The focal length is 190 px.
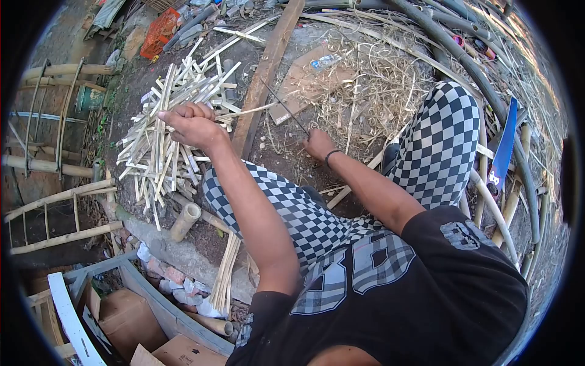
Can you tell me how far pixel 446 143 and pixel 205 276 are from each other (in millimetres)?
953

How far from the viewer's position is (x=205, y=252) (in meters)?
0.777

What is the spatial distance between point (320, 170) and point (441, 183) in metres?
0.439

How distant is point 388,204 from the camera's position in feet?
1.042

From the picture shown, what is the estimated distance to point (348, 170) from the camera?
1.380 ft

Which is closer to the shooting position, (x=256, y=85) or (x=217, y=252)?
(x=256, y=85)

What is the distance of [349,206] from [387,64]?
0.565 meters

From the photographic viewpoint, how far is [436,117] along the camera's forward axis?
0.767 ft

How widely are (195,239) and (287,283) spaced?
2.258 ft

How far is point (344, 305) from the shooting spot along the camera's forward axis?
198 mm

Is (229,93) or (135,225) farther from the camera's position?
(135,225)

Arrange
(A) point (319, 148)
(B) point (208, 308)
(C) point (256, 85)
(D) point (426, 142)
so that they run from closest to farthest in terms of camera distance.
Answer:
(D) point (426, 142) < (A) point (319, 148) < (C) point (256, 85) < (B) point (208, 308)

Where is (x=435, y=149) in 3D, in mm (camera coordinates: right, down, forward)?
(255, -54, 251)

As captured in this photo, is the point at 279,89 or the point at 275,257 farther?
the point at 279,89

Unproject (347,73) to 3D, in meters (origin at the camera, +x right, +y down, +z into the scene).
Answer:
(0.211, -0.391, 0.581)

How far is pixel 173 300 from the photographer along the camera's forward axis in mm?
811

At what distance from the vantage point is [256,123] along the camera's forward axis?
69.9 cm

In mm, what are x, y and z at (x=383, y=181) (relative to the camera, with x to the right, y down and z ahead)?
(193, 3, 355)

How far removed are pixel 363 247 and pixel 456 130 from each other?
26.1 cm

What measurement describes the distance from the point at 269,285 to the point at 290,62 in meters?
0.776

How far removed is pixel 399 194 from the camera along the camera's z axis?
323 millimetres

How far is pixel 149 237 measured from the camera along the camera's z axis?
0.834 metres

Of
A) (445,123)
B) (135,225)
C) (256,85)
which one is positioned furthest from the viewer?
(135,225)
